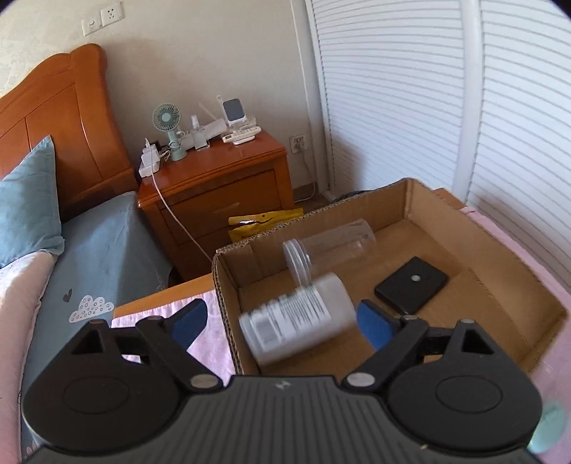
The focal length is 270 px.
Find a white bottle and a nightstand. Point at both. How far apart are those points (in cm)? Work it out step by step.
White bottle: pixel (294, 323), depth ~ 19.6 cm
Nightstand: pixel (223, 181), depth ~ 76.1 cm
Difference across the image ~ 29.9 cm
Depth difference = 76.1 - 19.6 = 56.5 cm
Straight-line distance = sqrt(difference across the image**2 + depth difference**2) = sqrt(29.9**2 + 56.5**2) = 63.9 cm
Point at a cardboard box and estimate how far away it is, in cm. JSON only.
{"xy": [492, 289], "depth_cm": 20.7}
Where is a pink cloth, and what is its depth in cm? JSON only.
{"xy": [211, 348], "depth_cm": 25.5}
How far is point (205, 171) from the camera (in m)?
0.736
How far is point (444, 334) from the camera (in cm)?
7.6
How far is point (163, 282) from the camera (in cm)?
74.2
